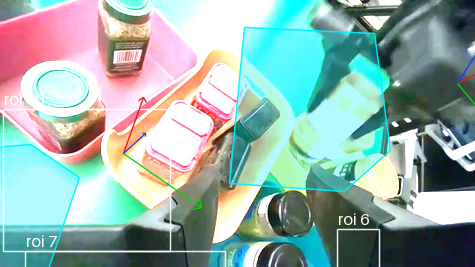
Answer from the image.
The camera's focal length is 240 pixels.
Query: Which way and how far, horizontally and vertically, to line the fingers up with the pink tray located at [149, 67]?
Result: Left by 13.4 cm, then up by 3.1 cm.
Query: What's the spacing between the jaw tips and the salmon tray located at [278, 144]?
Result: 19.2 cm.
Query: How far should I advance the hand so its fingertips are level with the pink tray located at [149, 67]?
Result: 24.0 cm.
